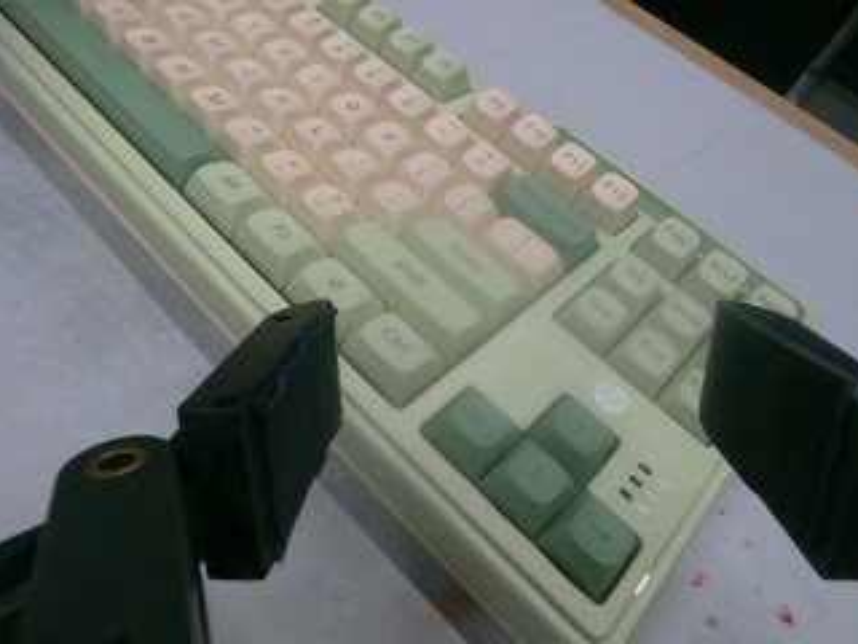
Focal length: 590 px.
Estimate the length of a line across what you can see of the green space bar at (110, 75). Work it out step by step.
Physical size ≈ 1.8 cm
Opposite edges: (89, 98), (126, 60)
Size in pixels = √((126 − 89)² + (98 − 60)²) = 53 px
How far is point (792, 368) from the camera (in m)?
0.081
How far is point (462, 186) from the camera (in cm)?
19.4
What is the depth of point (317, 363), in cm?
8.9
